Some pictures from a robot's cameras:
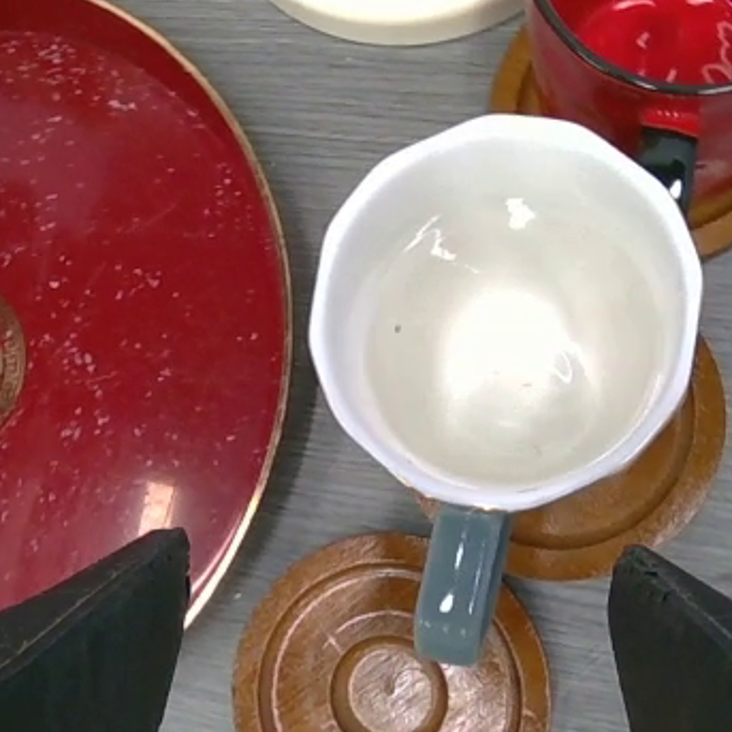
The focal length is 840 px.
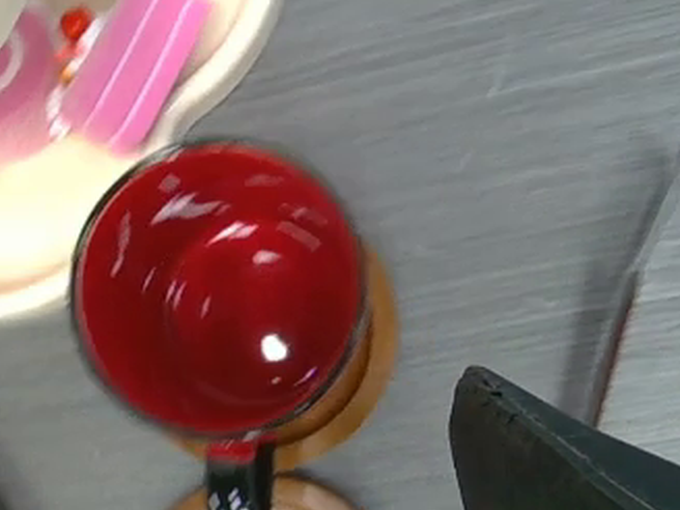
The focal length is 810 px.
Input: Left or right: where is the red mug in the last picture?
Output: left
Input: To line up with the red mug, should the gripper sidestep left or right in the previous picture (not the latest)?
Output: right
